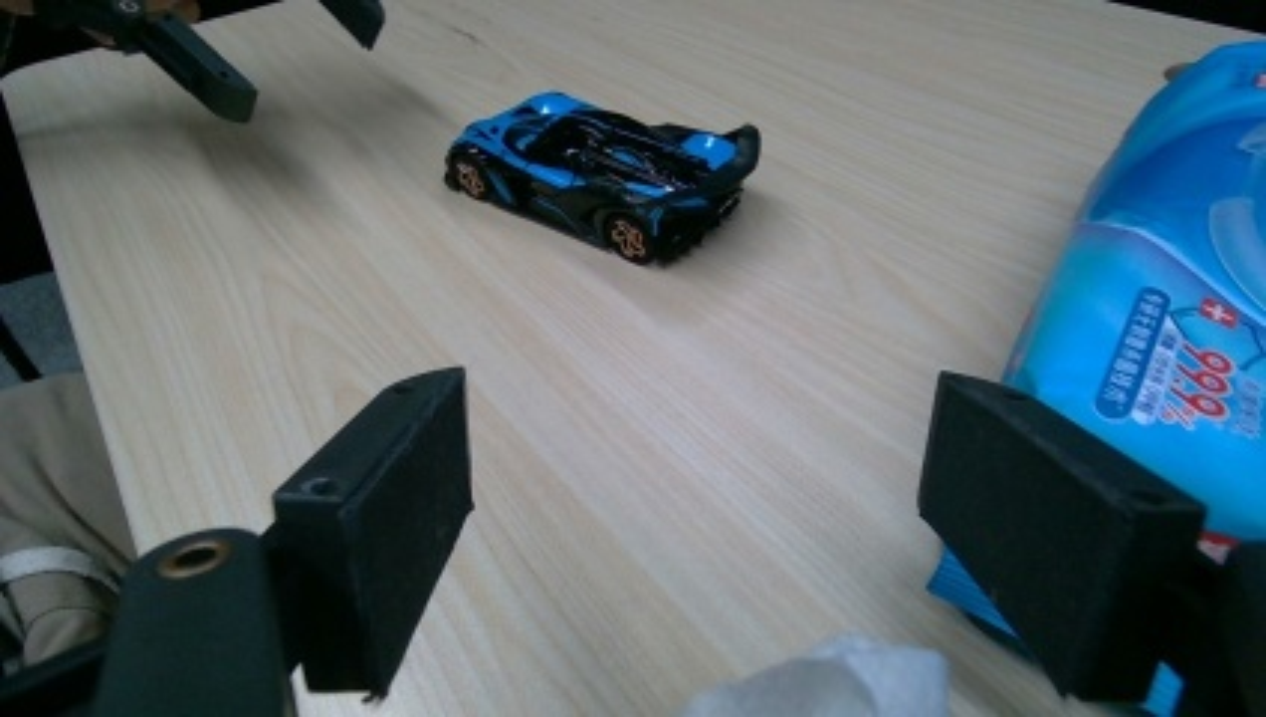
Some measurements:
- In the wrist camera image, does the car at (625, 183) need to be moved right or left to be at the blue tissue pack at (1142, 345)?
- right
- When the blue tissue pack at (1142, 345) is the comparison point, does the car at (625, 183) sit farther from the camera or closer to it?
- farther
- Toward the blue tissue pack at (1142, 345) in the image: is the car at (625, 183) moved up or down?
- down
